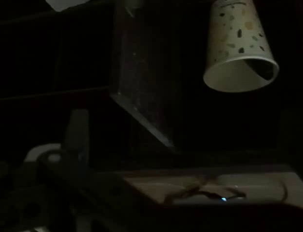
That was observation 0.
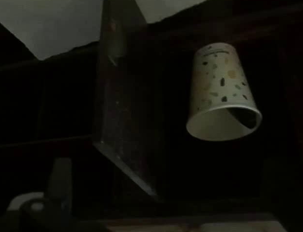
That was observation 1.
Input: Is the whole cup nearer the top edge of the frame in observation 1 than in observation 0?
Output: No
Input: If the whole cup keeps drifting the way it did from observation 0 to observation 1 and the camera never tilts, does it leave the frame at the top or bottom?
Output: Bottom
